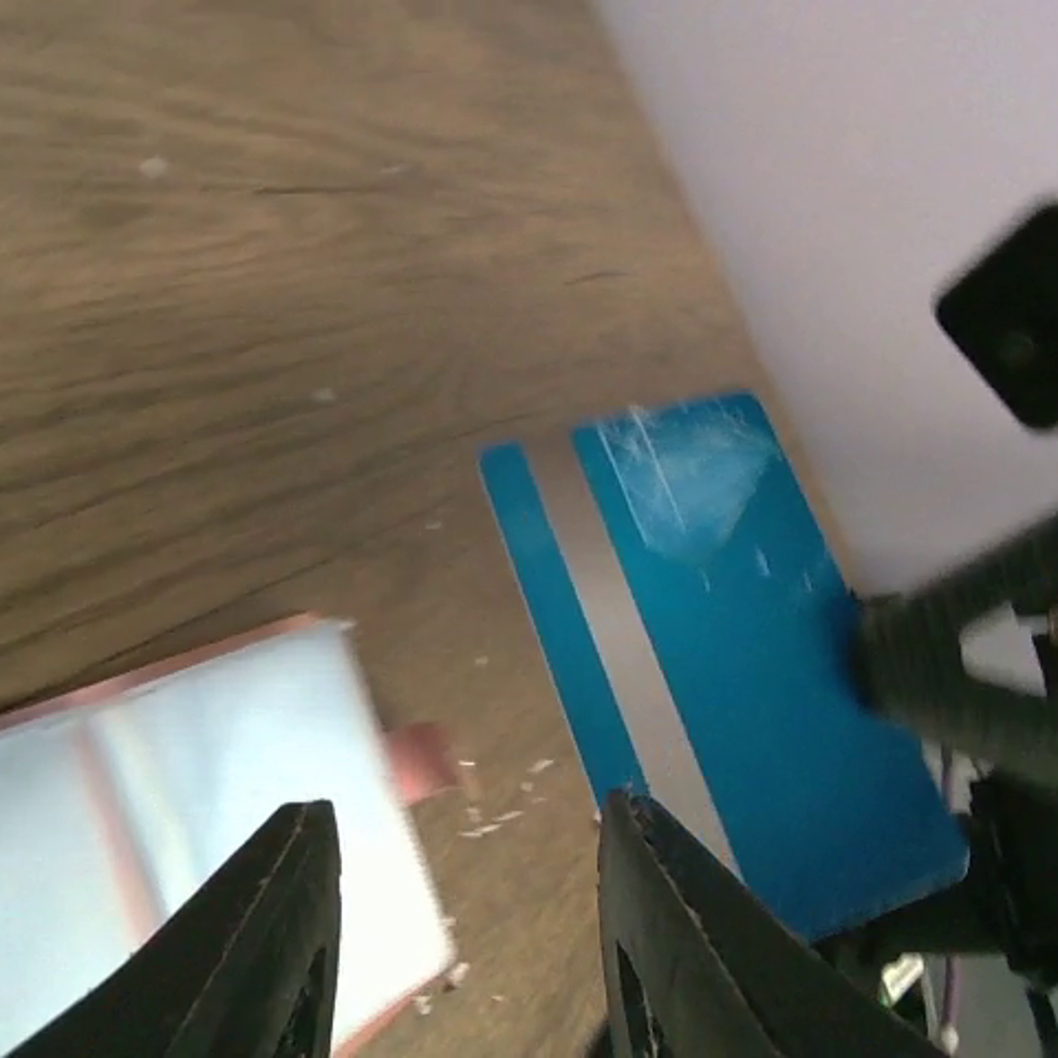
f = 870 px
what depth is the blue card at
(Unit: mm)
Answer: The blue card sits about 136 millimeters away.
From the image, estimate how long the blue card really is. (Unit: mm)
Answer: 84 millimeters, roughly.
